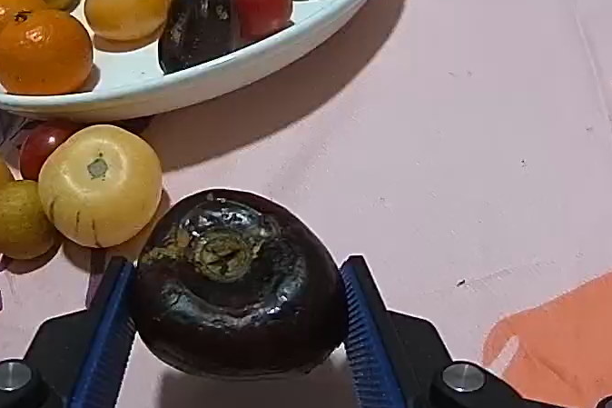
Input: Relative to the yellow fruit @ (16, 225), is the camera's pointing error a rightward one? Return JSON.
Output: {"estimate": "yes"}
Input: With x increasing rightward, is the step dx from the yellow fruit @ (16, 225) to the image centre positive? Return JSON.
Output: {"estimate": "yes"}
